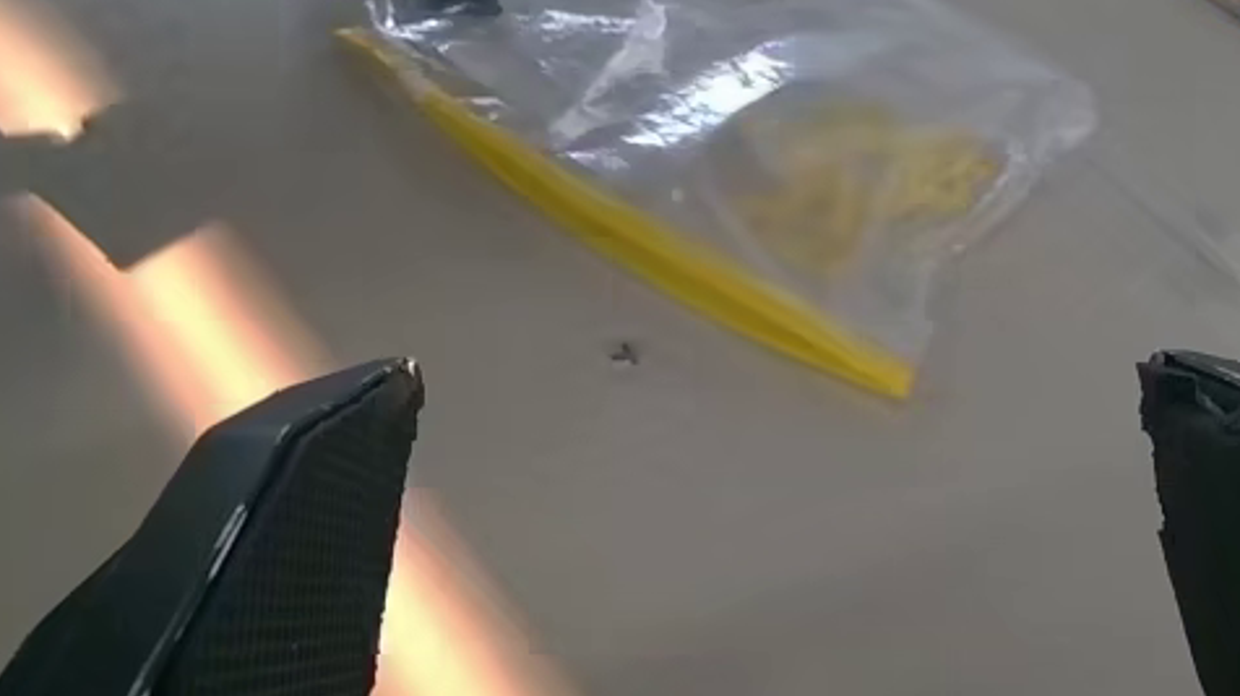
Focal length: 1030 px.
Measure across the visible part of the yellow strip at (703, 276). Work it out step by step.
Physical span ≈ 18.5 cm
Opposite edges: (402, 93), (903, 398)
Apparent span = √((903 - 402)² + (398 - 93)²) = 587 px
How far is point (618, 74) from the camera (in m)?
0.346
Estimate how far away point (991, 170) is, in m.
0.359
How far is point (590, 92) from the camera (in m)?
0.336
